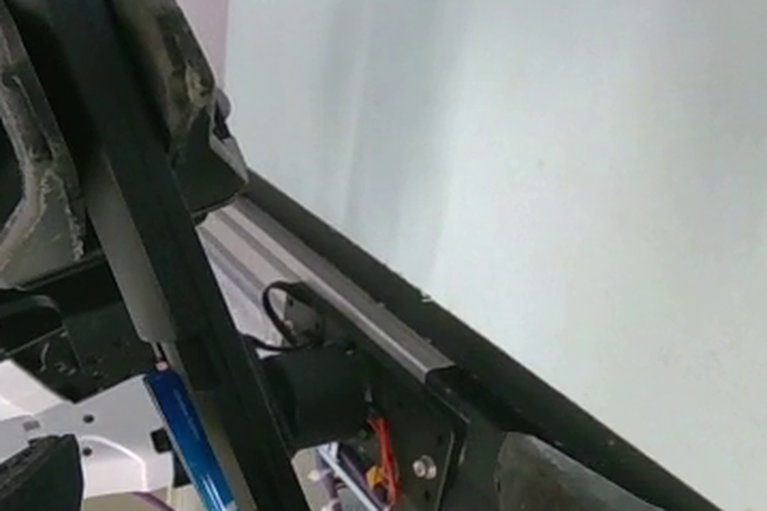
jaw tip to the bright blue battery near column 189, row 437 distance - 1.8 cm.
